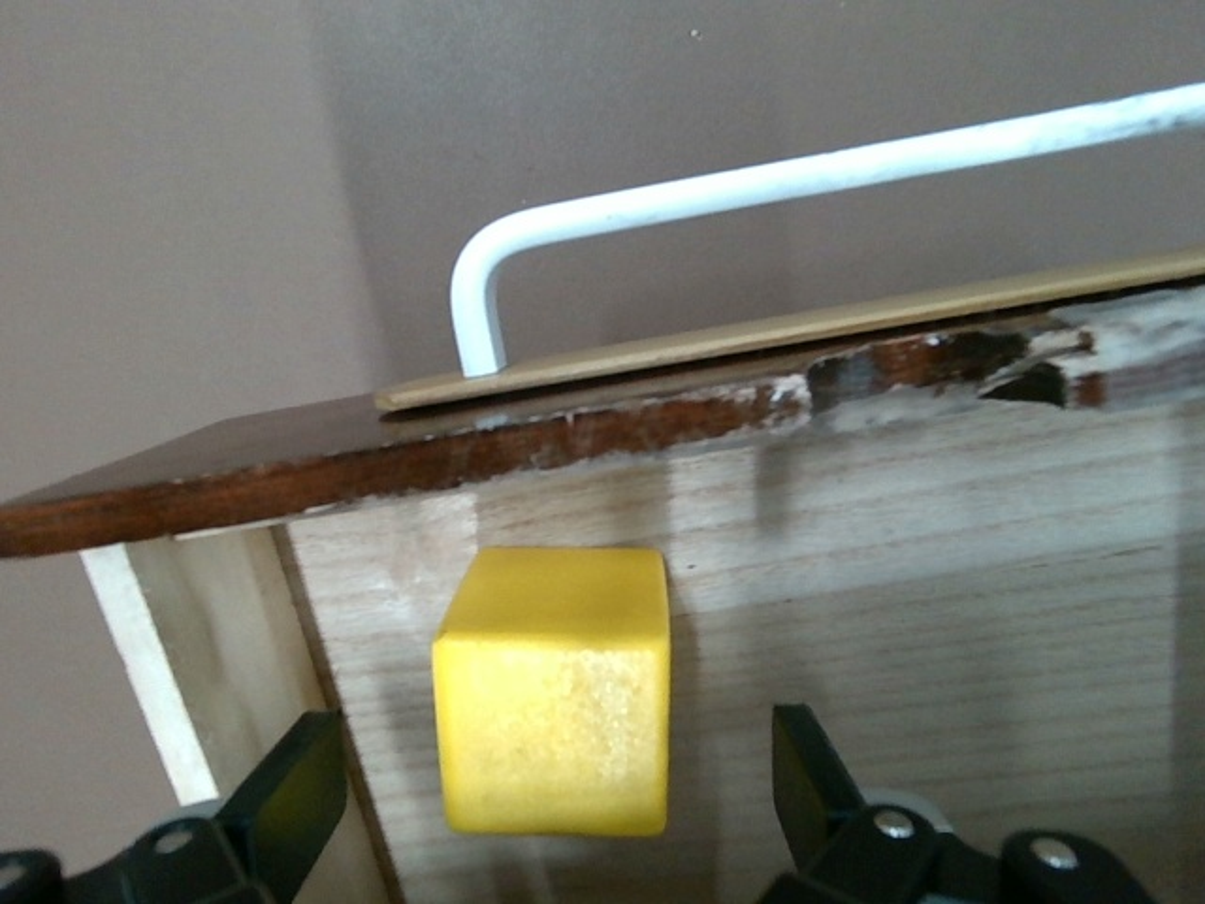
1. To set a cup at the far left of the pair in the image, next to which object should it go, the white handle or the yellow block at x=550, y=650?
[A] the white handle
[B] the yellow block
[B]
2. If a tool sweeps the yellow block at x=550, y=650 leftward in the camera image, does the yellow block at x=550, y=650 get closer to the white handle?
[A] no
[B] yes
[A]
